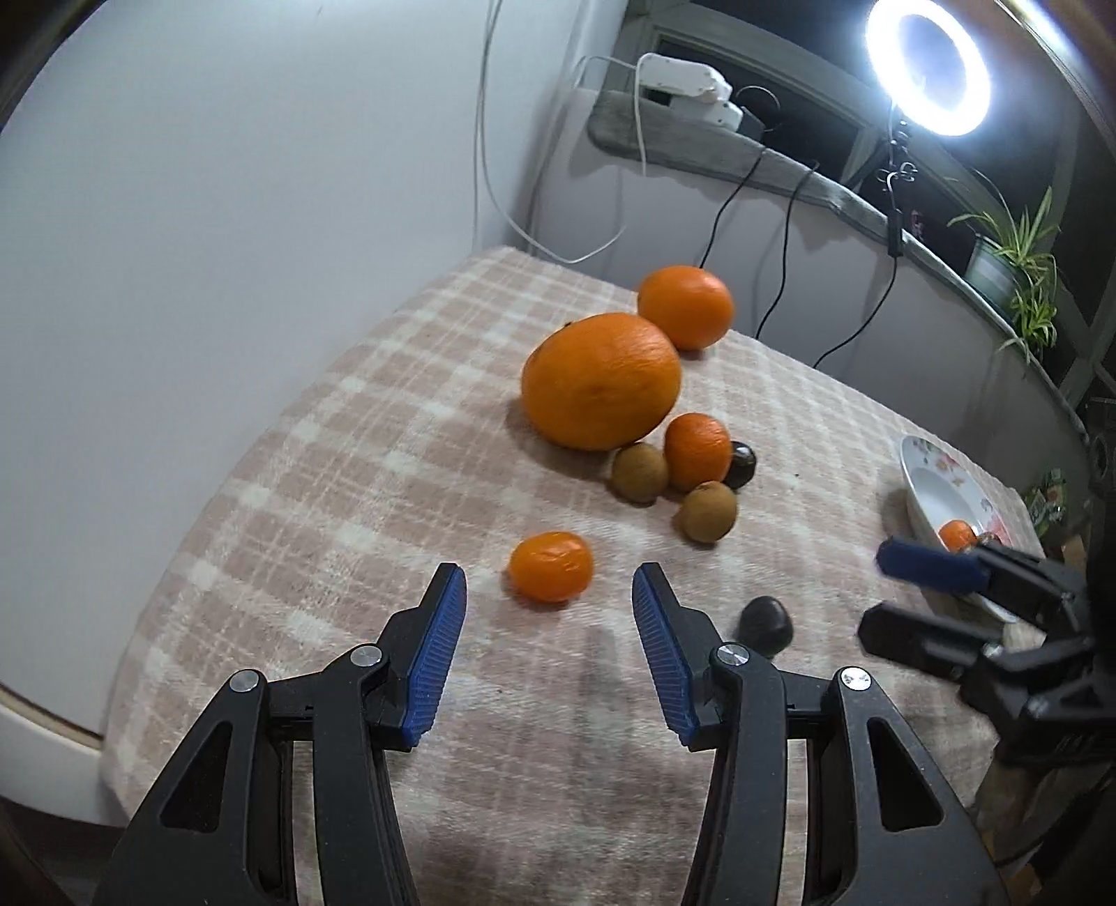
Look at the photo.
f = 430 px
For the small mandarin, the width is 3 cm.
Along the camera's viewing axis, the ledge is 38 cm out.
distance from the dark fruit seen at column 741, row 465 to the checked cloth seen at column 391, row 446 is roughly 17 cm
Of the small mandarin and the dark fruit, the shallower in depth is the small mandarin.
